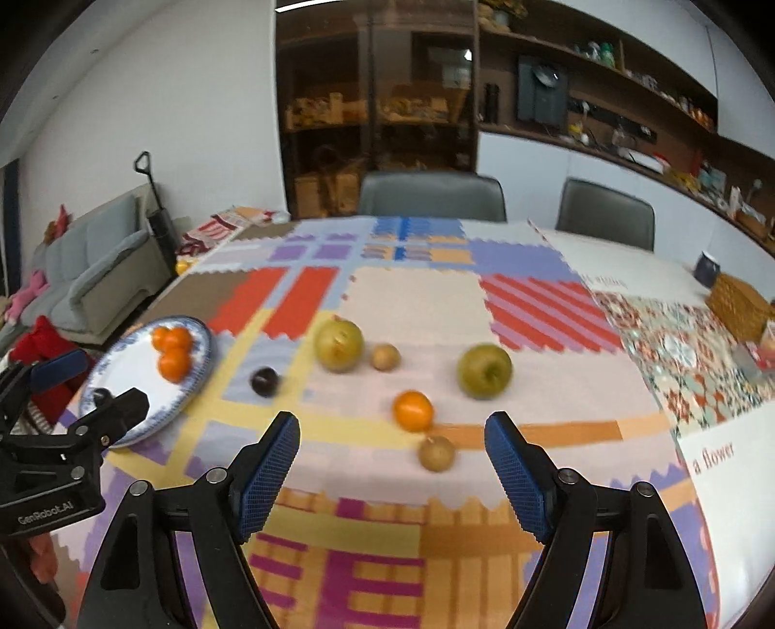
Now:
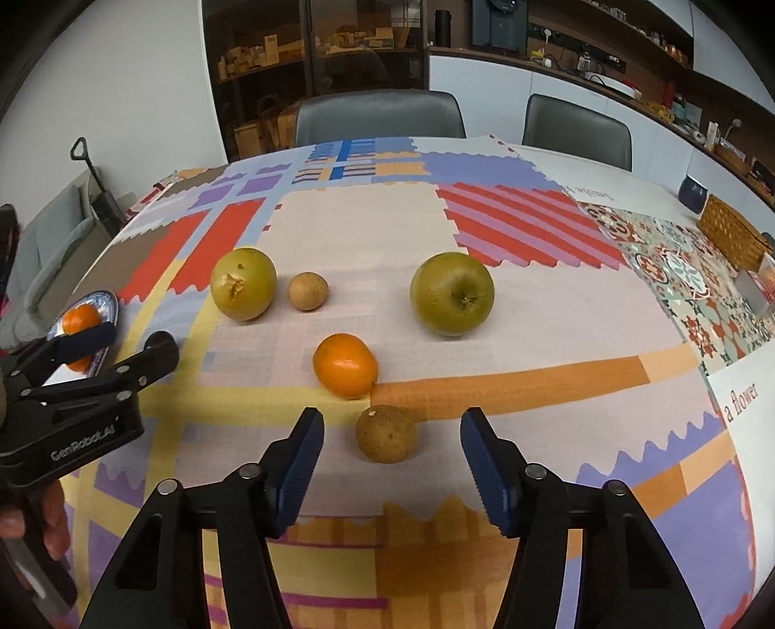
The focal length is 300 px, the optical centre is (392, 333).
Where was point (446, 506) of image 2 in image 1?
[468, 503]
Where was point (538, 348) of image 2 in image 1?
[540, 411]
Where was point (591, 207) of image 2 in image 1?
[604, 297]
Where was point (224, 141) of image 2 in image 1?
[285, 188]
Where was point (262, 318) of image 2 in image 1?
[349, 371]
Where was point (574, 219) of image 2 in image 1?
[586, 309]
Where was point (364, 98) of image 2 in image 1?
[421, 177]
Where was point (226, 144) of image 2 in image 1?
[286, 191]
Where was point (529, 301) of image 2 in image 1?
[538, 378]
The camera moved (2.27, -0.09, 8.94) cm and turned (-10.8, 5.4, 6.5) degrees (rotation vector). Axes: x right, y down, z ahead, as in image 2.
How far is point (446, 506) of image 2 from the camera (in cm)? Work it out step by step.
Match in image 1: (468, 503)
Lens distortion: too large to triangulate
Estimated depth ≈ 11.8 cm
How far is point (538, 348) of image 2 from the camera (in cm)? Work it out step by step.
Match in image 1: (540, 411)
Lens distortion: too large to triangulate
Estimated depth ≈ 17.2 cm
